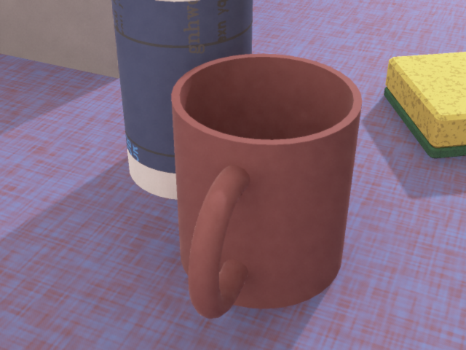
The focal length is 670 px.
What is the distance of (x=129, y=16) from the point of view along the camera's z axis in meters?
0.271

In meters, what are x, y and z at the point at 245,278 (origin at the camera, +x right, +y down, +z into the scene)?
(0.005, 0.039, 0.247)

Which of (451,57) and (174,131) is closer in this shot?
(174,131)

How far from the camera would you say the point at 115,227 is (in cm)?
29.9

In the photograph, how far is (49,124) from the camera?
37.3cm

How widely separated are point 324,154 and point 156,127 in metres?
0.097

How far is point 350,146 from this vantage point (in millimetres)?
235

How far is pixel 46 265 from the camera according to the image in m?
0.278

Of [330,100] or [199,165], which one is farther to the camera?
[330,100]

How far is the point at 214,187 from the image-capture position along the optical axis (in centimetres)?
21.1

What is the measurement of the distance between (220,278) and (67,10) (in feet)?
0.779

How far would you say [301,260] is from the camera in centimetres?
24.8

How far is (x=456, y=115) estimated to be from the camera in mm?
332

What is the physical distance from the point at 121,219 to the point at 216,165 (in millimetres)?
93

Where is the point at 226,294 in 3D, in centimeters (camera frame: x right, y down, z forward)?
(-0.2, 4.1, 22.9)

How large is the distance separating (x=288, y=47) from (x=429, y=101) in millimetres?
140

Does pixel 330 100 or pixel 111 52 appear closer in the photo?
pixel 330 100
